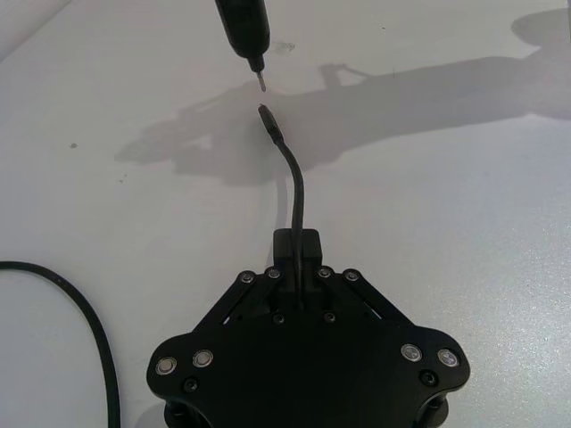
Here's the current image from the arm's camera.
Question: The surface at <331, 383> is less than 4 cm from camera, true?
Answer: nope

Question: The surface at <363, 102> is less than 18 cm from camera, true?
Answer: nope

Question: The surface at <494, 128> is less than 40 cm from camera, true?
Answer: yep

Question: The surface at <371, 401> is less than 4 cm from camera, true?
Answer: nope

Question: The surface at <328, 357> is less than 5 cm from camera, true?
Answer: nope

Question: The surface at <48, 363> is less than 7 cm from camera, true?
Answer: nope

